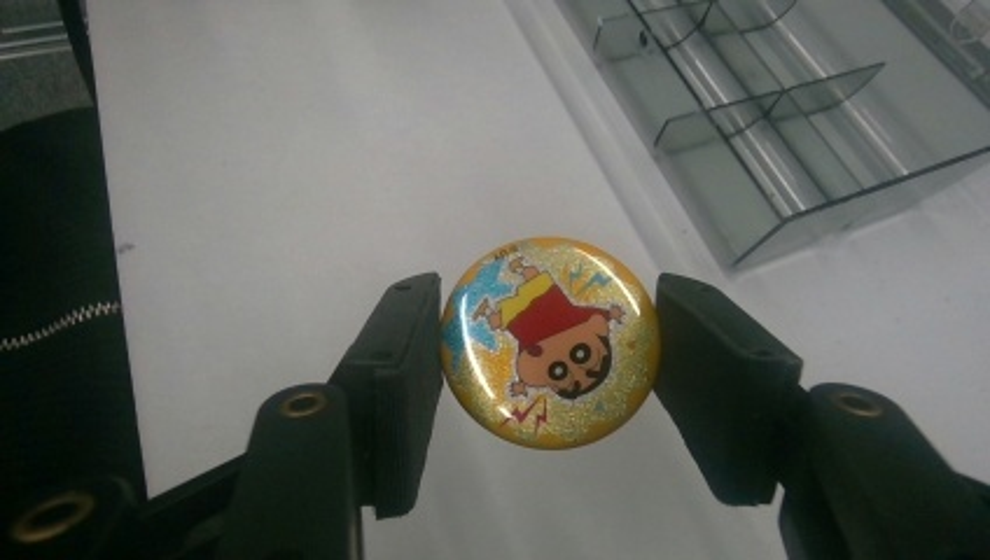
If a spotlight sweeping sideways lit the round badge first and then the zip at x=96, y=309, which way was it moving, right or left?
Left

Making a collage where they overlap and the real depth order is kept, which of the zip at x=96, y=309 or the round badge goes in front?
The round badge

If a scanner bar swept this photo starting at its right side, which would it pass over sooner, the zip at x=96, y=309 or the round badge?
The round badge

